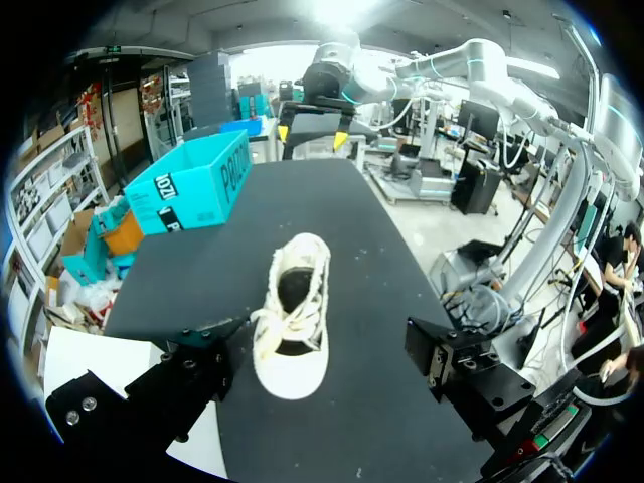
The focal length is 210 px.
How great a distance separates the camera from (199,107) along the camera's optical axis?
1302 millimetres

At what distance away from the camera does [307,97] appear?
0.330 meters

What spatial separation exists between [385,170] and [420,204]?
2.294 feet

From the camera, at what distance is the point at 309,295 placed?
245mm

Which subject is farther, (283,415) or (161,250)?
(161,250)

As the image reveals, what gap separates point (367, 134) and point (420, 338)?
1.620 metres

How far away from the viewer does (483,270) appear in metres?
0.990

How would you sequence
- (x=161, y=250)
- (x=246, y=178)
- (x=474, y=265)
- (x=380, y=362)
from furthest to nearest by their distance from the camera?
(x=474, y=265), (x=246, y=178), (x=161, y=250), (x=380, y=362)

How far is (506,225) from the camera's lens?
6.690ft

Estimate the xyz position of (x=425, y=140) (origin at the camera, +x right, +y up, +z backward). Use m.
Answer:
(1.090, 1.193, -1.987)

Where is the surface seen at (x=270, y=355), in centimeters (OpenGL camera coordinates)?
(-6.5, -12.3, -21.2)

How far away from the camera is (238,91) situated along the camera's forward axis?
5.111 ft

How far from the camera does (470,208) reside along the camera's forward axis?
6.499 ft

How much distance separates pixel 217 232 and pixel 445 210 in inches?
90.64

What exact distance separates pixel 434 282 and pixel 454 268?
149 millimetres

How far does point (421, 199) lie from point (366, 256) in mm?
1939

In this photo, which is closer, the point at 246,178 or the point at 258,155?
the point at 246,178

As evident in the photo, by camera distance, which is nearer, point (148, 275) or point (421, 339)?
point (421, 339)

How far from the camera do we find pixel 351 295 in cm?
34.9

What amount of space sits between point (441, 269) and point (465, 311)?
27.9 cm

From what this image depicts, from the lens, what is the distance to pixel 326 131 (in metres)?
1.332

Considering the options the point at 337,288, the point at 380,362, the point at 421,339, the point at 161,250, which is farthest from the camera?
the point at 161,250

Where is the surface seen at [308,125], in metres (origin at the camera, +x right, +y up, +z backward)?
(-0.153, 0.972, -1.498)
